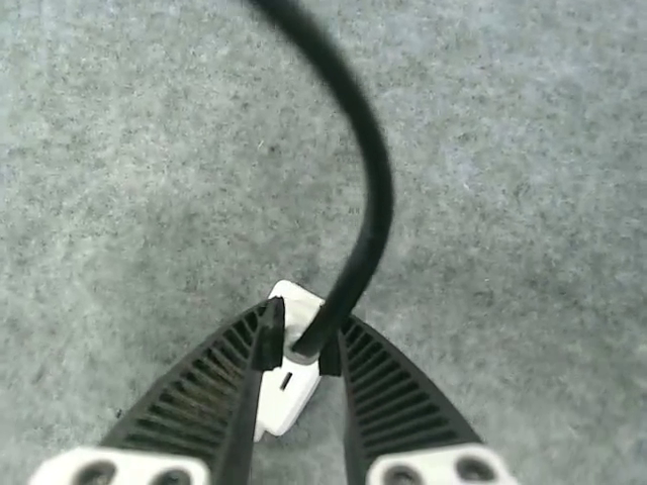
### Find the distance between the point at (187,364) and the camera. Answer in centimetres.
9.8 centimetres

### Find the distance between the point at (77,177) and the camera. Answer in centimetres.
20.9 centimetres

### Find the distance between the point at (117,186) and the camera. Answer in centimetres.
20.5 centimetres

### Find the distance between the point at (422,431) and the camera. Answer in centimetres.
8.3 centimetres

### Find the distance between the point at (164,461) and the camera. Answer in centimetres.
7.3 centimetres

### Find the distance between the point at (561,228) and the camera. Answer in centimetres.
16.9 centimetres

